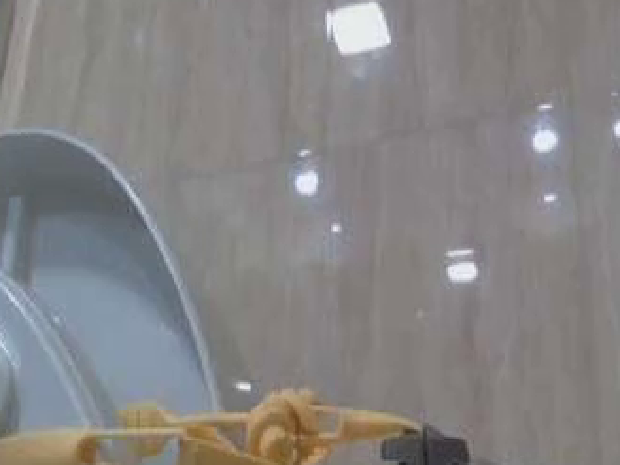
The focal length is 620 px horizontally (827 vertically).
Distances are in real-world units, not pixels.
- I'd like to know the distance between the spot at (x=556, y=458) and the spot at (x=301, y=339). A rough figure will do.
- It comes to 30 cm.
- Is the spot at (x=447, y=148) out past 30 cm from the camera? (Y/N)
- Y
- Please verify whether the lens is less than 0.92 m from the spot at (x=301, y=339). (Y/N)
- Y
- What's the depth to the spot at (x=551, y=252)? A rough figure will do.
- Looks like 61 cm.
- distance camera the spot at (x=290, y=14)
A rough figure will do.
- I'd say 86 cm.
